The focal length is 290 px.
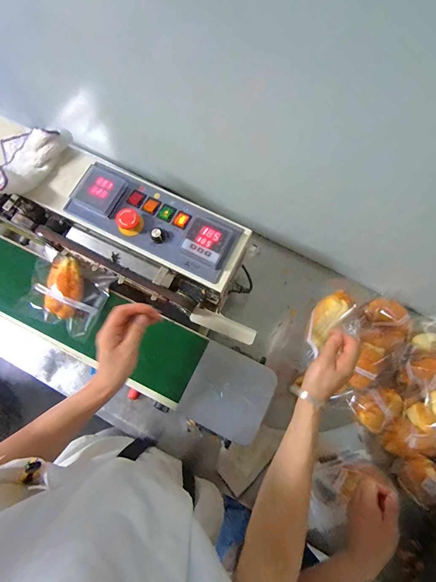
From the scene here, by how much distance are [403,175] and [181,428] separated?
2.758 ft

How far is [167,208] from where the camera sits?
1.748ft

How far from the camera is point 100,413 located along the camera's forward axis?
68.4 centimetres

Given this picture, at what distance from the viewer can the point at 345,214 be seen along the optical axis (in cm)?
81.9

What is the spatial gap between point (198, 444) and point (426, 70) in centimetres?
98.1

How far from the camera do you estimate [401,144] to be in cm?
73.8

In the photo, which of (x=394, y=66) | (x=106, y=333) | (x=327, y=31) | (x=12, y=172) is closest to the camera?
(x=106, y=333)

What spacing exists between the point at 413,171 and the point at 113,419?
0.957m

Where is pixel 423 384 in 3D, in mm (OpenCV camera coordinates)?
(440, 199, 631)

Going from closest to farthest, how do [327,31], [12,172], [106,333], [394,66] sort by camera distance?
[106,333], [12,172], [327,31], [394,66]

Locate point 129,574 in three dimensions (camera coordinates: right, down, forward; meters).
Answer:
(-0.070, 0.225, 0.234)

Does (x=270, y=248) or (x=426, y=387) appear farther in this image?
(x=270, y=248)

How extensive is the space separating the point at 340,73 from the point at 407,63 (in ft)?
0.514

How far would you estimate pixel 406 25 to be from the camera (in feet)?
1.942

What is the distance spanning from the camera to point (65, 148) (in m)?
0.539

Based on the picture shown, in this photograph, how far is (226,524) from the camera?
0.630 m

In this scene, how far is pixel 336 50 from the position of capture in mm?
606

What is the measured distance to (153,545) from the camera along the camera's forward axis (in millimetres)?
276

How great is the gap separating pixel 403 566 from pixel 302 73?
42.03 inches

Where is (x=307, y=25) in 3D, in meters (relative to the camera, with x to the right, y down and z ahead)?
(0.175, -0.519, 0.576)

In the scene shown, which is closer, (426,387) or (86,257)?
(86,257)

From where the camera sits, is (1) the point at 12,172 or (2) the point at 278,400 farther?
(2) the point at 278,400

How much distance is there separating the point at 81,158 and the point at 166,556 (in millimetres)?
601
